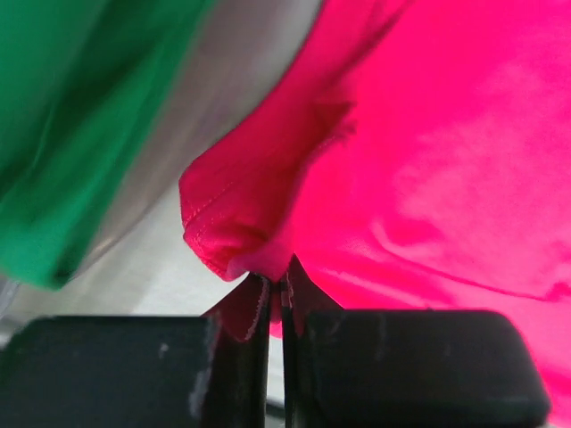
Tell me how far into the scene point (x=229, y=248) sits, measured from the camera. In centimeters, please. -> It's about 14.9 centimeters away.
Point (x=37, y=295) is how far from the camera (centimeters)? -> Around 18.8 centimeters.
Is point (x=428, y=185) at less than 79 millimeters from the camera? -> Nope
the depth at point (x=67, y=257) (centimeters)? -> It's roughly 17.0 centimeters from the lens.
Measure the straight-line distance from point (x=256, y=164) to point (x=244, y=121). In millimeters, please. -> Looks like 19 millimeters.
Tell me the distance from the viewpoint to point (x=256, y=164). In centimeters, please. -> 15.1 centimeters.
